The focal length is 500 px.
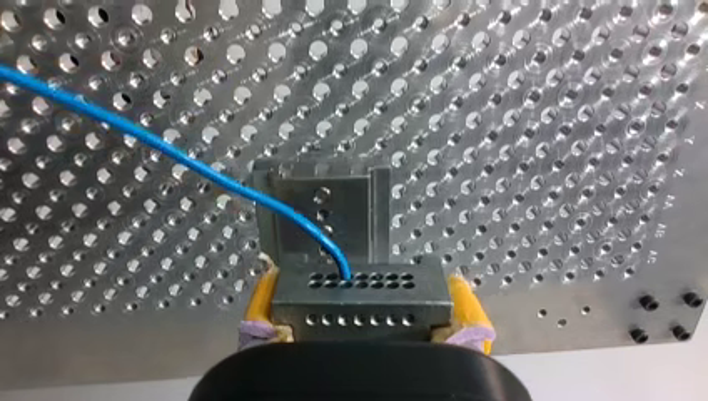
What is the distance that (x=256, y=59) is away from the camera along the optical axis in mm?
247

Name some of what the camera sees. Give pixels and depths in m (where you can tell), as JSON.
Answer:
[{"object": "grey connector block", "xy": [359, 309], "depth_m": 0.135}, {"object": "blue cable", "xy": [167, 149]}, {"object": "grey metal holder", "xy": [323, 219]}]

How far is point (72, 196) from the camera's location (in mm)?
278

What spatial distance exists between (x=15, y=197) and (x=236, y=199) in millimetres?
120

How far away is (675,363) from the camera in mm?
386

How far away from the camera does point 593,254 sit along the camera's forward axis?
31.8cm

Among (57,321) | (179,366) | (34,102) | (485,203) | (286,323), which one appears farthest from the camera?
(179,366)

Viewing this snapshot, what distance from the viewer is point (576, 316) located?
0.344 meters

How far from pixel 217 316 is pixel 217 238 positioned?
0.200ft

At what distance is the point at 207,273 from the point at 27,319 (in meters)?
0.121

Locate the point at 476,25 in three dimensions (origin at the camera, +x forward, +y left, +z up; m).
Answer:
(0.244, -0.058, 0.091)

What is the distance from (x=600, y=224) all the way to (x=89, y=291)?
315 mm

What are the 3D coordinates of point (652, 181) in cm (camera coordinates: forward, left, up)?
(29.2, -17.1, 1.9)

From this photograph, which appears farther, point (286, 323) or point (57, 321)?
point (57, 321)

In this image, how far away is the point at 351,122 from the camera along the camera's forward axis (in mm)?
266

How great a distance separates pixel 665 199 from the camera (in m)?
0.299

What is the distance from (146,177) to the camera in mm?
276
